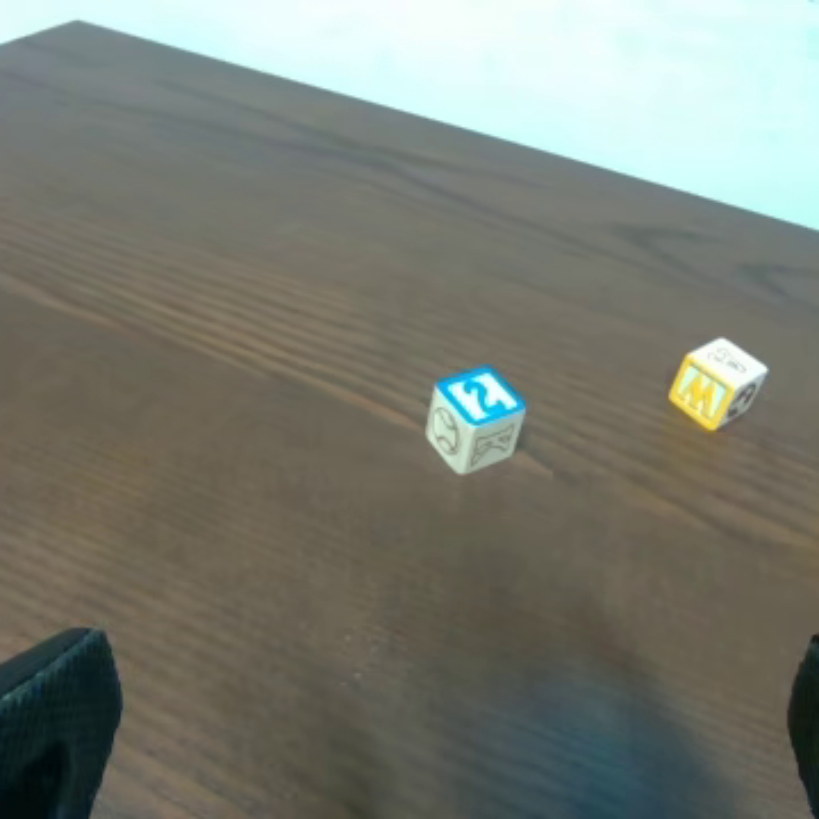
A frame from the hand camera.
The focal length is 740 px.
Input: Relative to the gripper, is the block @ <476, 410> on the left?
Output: No.
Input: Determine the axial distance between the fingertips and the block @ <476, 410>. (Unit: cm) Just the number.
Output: 20.1
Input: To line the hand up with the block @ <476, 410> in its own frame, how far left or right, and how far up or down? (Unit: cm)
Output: right: 1.1 / down: 6.1
